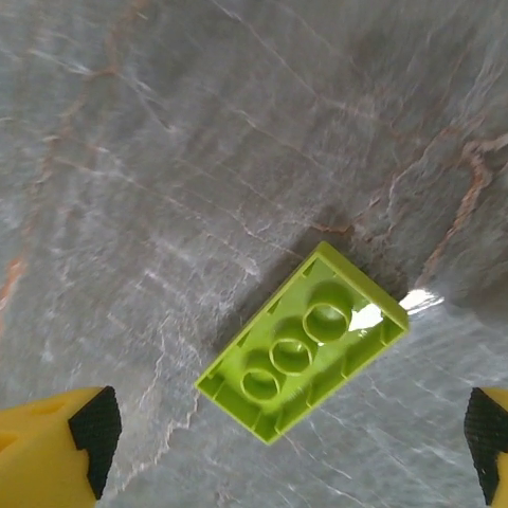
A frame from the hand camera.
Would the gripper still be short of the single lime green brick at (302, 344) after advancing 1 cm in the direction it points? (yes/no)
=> Yes.
